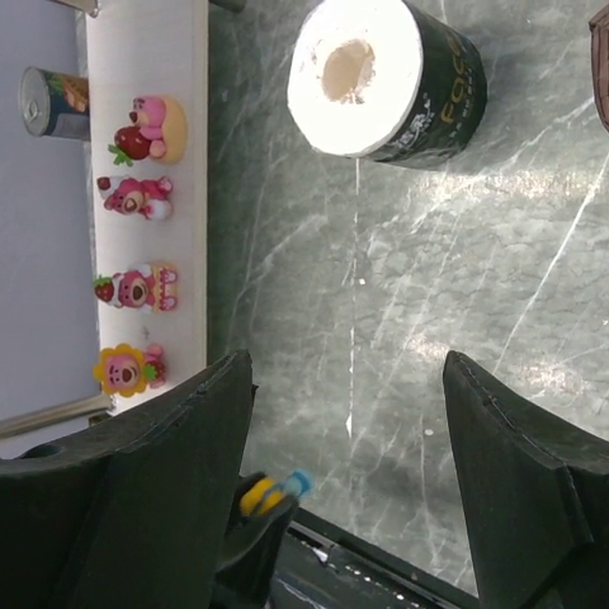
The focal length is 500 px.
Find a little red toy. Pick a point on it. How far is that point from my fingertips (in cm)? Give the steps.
Where the fingertips would meet: pixel (346, 363), depth ~ 14.9 cm
Little red toy: pixel (128, 196), depth ~ 46.4 cm
Forward = object depth - fingertip depth = 46.4 - 14.9 = 31.5 cm
Right of the fingertips ~ -21.5 cm
Down from the fingertips ~ -11.7 cm
Distance = sqrt(forward**2 + right**2 + down**2) = sqrt(31.5**2 + (-21.5)**2 + (-11.7)**2) = 39.9 cm
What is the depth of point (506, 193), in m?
0.359
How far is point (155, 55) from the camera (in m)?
0.481
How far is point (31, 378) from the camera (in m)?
0.732
